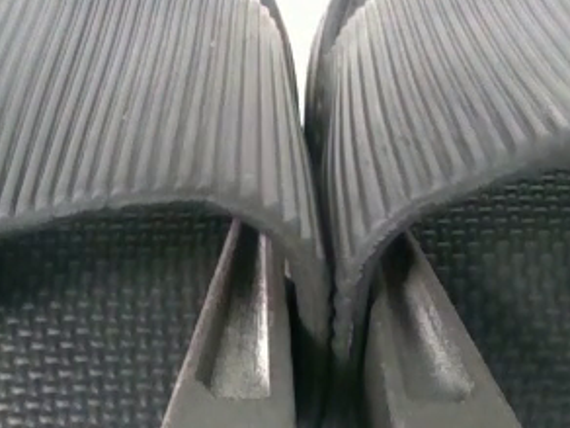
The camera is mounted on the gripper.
Question: Quick one: pixel (125, 251) or pixel (98, 423), which is farther out from the camera?
Answer: pixel (125, 251)

Question: Work out how far pixel (492, 253) is from the camera's viewpoint. A rough figure will do.
Answer: 14 cm

Question: please estimate depth for pixel (143, 348)
A rough figure will do.
Answer: 13 cm

Question: Give me the range from the camera to pixel (28, 317). A rough figure will do.
Answer: 14 cm

